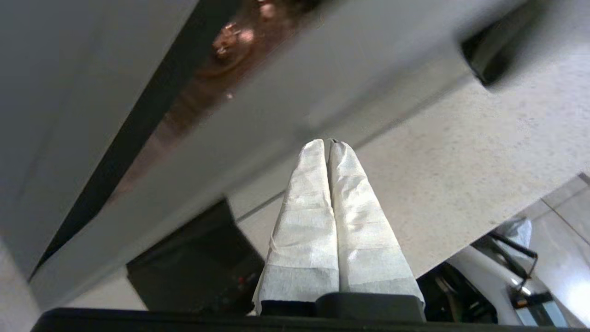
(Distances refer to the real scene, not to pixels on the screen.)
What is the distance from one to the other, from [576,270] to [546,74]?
3.068 feet

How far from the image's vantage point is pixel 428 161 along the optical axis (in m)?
0.363

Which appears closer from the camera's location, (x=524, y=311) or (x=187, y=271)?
(x=187, y=271)

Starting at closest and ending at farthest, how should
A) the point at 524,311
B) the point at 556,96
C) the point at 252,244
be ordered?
the point at 556,96 < the point at 252,244 < the point at 524,311

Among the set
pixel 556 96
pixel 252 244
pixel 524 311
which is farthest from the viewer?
pixel 524 311

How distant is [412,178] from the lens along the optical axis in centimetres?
37.3

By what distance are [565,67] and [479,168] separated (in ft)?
0.424

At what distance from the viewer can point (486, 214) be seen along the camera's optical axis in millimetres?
343

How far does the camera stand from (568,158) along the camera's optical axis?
0.308 m

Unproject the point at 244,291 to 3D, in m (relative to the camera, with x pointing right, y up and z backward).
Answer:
(-0.081, -0.198, -0.471)

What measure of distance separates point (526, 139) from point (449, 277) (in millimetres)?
722

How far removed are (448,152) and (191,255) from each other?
16.69 inches

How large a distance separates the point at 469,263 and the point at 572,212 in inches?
14.03

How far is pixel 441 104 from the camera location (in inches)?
13.71

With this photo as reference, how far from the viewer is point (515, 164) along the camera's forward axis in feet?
1.071

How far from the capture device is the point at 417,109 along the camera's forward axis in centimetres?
35.9

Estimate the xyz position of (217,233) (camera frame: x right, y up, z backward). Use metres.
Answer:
(-0.124, -0.106, -0.471)

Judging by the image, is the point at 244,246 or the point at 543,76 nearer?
the point at 543,76

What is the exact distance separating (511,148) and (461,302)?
0.746 m

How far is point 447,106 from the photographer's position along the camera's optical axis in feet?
1.135

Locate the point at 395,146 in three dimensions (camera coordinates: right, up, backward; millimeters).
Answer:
(127, 26, -377)

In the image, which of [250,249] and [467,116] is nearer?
[467,116]

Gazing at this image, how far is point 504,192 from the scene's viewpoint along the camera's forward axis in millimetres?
334
